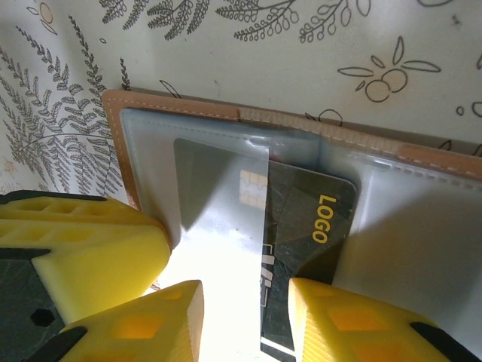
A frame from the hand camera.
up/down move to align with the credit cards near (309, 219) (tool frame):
Up by 0.027 meters
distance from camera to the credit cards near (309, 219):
0.083 meters
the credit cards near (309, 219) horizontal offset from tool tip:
Right by 0.017 meters
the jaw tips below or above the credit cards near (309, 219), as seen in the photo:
Below
